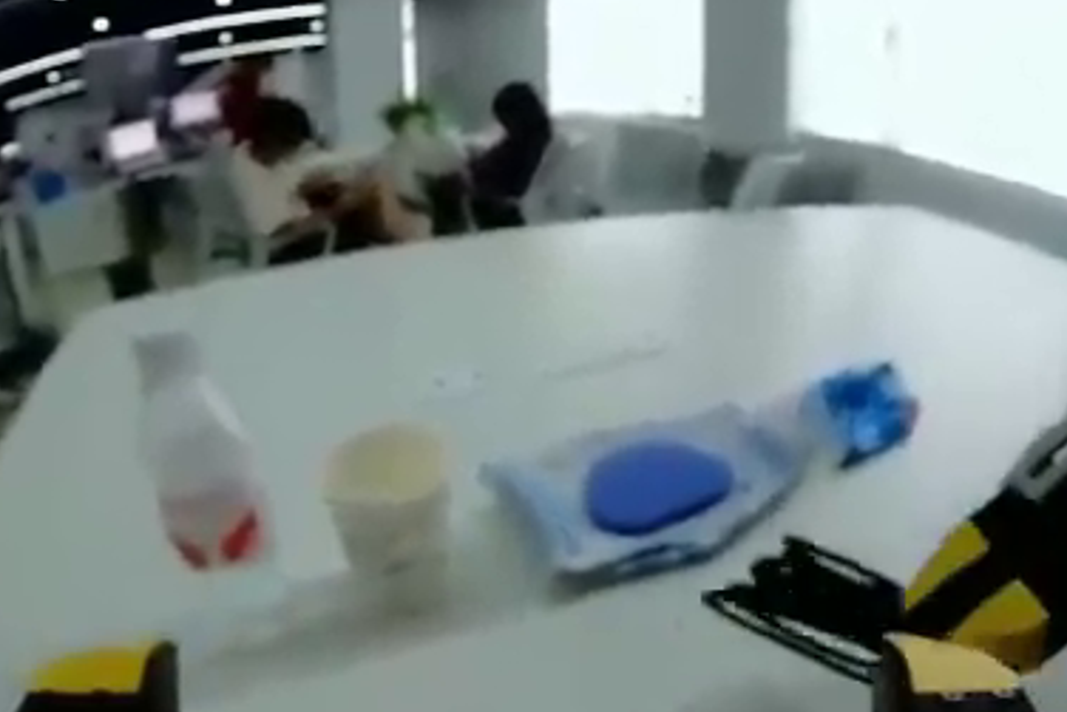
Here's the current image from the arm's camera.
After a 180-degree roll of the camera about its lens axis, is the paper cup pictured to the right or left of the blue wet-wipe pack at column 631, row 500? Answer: Right.
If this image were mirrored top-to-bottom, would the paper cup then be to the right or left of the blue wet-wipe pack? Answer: Left.
